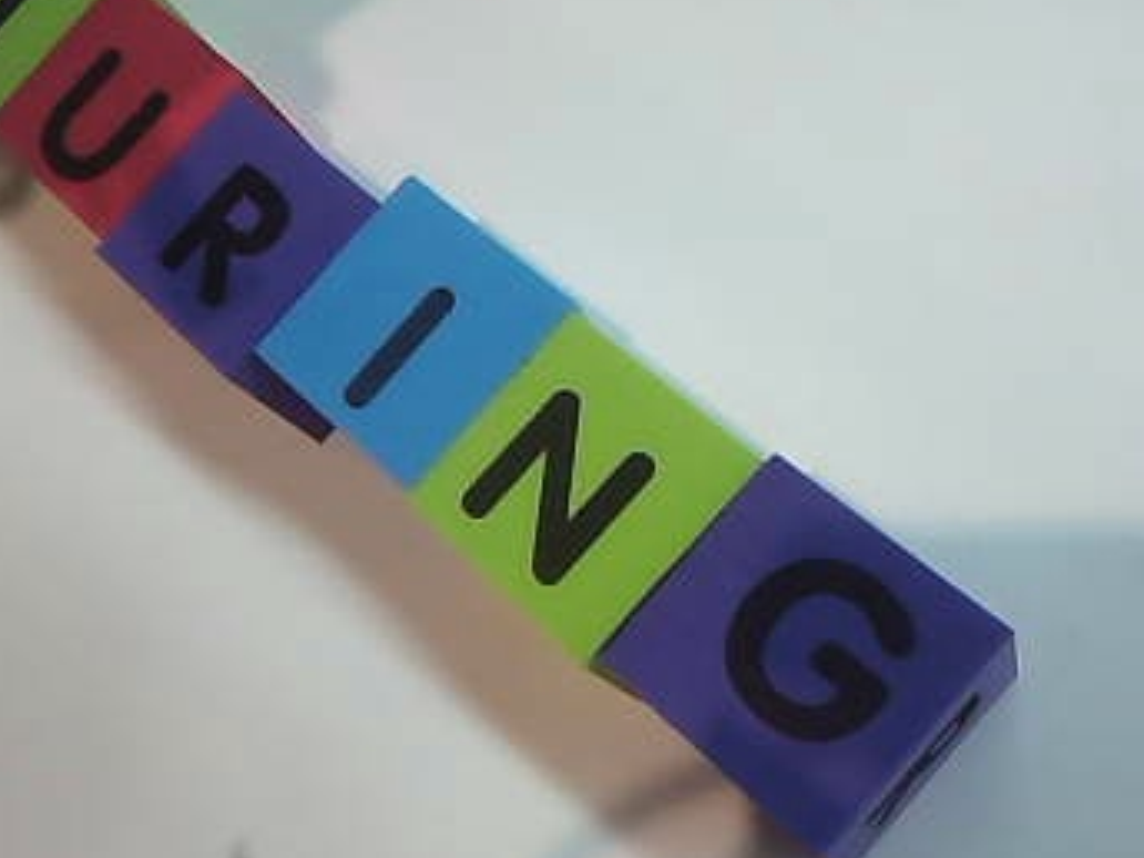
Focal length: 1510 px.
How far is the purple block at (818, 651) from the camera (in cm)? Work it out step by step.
Real span: about 4.9 cm
Endpoints: (720, 766), (907, 549)
Span in the image = sqrt((907 - 720)^2 + (766 - 549)^2) = 286 px
Distance = focal length * real span / span in the image = 1510 * 4.9 / 286 = 25.9 cm
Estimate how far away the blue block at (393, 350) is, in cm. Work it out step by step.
Real span: about 4.9 cm
Endpoints: (333, 417), (494, 240)
Span in the image = sqrt((494 - 333)^2 + (417 - 240)^2) = 239 px
Distance = focal length * real span / span in the image = 1510 * 4.9 / 239 = 31.0 cm
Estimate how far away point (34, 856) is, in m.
0.358
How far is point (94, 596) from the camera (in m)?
0.374
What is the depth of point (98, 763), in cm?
35.9
